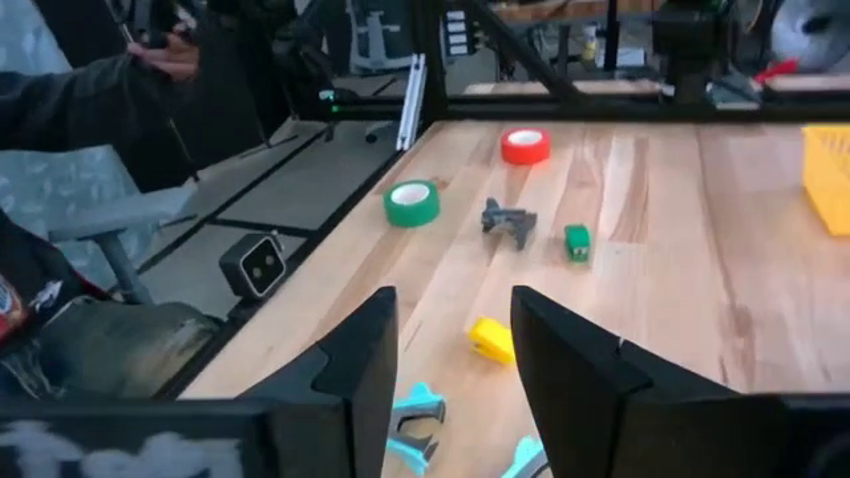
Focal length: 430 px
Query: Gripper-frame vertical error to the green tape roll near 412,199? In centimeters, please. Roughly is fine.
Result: The up/down offset of the green tape roll near 412,199 from the tool axis, in the gripper frame, is 7 cm down.
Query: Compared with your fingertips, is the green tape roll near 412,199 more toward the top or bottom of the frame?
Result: The green tape roll near 412,199 is closer to the top edge than the fingertips.
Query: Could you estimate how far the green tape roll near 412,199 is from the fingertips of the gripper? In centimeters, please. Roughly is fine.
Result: Around 36 cm to the green tape roll near 412,199.
